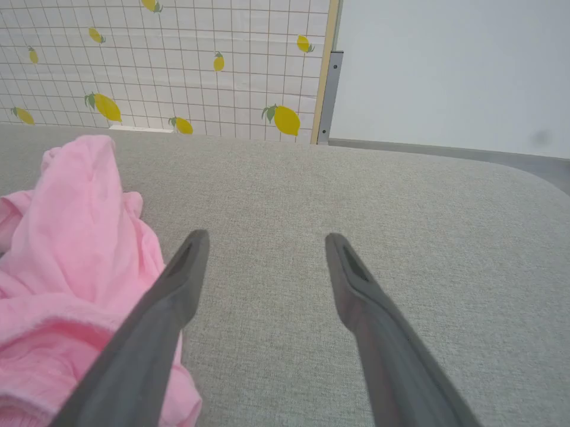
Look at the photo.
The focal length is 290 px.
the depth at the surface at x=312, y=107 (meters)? 0.884 meters
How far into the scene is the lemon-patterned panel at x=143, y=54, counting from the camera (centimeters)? 80.1 centimeters
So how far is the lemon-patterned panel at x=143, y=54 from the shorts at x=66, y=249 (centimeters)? 85.0 centimeters
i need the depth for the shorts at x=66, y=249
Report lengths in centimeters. 16.0 centimeters
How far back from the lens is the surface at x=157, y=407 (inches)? 2.3 inches
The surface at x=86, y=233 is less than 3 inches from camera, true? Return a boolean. False
